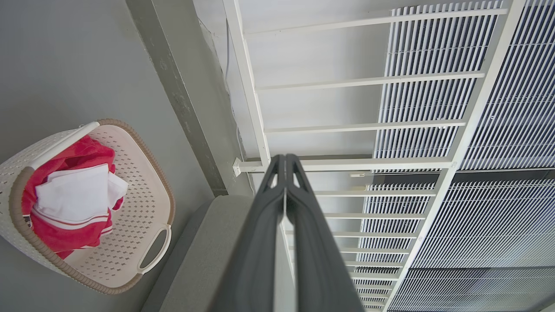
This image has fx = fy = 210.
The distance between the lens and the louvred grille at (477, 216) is 43.9 in.
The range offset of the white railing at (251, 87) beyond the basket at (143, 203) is 11.3 in.
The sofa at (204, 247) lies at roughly 23.6 in from the camera.
